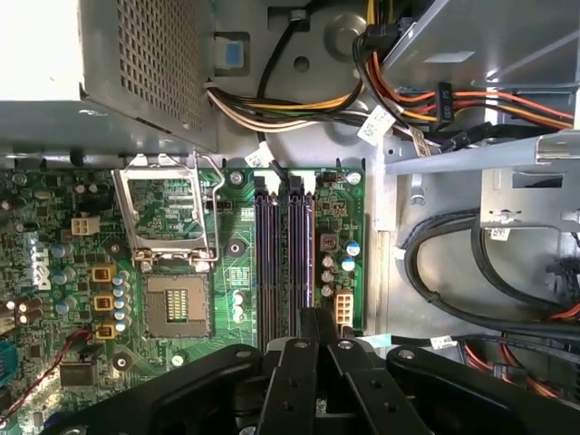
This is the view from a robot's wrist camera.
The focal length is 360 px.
<question>Quick one: pixel x=396, y=231 nearer the lens than pixel x=392, y=26?</question>
<answer>Nope</answer>
<question>Pixel x=182, y=405 nearer to the lens than pixel x=520, y=334?</question>
<answer>Yep</answer>
<question>How far off is pixel x=391, y=282 from whoever took this picture? A rough figure will do. Tell me briefly.</question>
<answer>Somewhere near 24 cm.</answer>
<question>Estimate the distance from the camera to pixel x=14, y=99. A rough figure will do. Tell me briefly.</question>
<answer>Estimated at 8 cm.</answer>
<question>Where along the depth axis is pixel x=72, y=189, counting from the camera? A rough figure will do. Answer in a sentence.</question>
<answer>I'd say 22 cm.</answer>
<question>How far apart, point to point, are pixel x=391, y=282 and pixel x=396, y=231? A rough figure will do. Answer in a sentence.</question>
<answer>The distance is about 3 cm.</answer>
